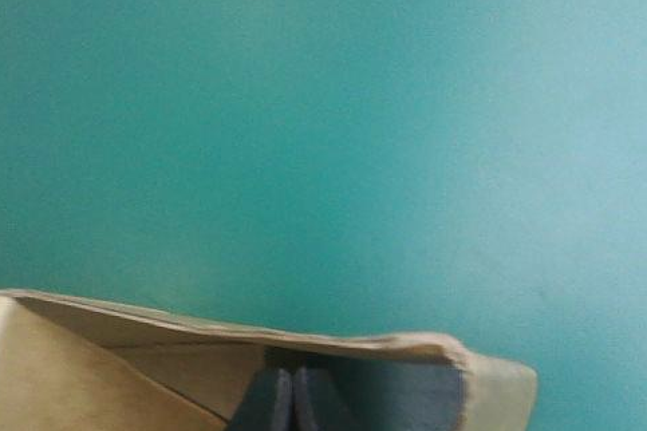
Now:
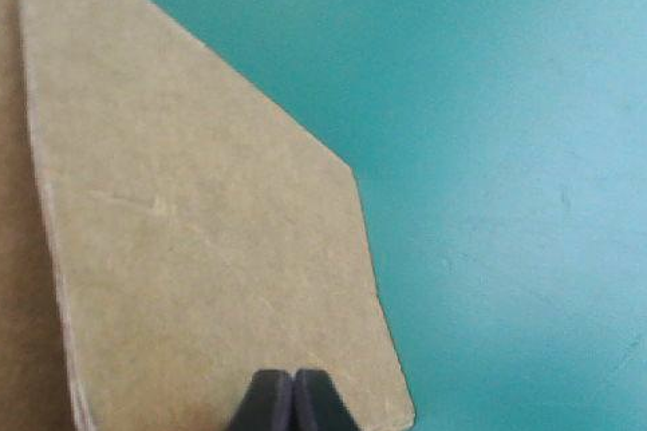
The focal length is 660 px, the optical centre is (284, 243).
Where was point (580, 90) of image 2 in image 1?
[504, 276]
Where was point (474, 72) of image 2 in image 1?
[416, 260]
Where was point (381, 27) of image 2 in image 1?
[334, 219]
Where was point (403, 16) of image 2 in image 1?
[352, 210]
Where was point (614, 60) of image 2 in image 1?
[528, 251]
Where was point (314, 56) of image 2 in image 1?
[280, 245]
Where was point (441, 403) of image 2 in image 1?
out of view
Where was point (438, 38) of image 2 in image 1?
[383, 229]
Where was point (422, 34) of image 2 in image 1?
[369, 225]
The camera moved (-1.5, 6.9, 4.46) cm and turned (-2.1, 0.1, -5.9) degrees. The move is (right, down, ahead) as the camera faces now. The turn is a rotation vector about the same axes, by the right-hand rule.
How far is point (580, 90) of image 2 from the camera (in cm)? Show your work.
Same point in image 1: (504, 276)
Lens distortion: small
Without the rotation = (504, 276) rotated by (2.1, -0.1, 5.9) degrees = (499, 274)
Parallax in y = 274 - 90 = 184 px
Pixels from centre = 274 - 243 = 31 px
Depth = (focal length · move down - pixels from centre · move ahead) / parallax = (660 · 6.9 - 31 · 4.46) / 184 = (4554 - 138.26) / 184 = 4415.74 / 184 = 24.0 cm
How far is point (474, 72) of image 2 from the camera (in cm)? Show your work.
Same point in image 1: (416, 260)
Lens distortion: small
Without the rotation = (416, 260) rotated by (2.1, -0.1, 5.9) degrees = (414, 249)
Parallax in y = 249 - 72 = 177 px
Pixels from centre = 249 - 243 = 6 px
Depth = (focal length · move down - pixels from centre · move ahead) / parallax = (660 · 6.9 - 6 · 4.46) / 177 = (4554 - 26.76) / 177 = 4527.24 / 177 = 25.6 cm
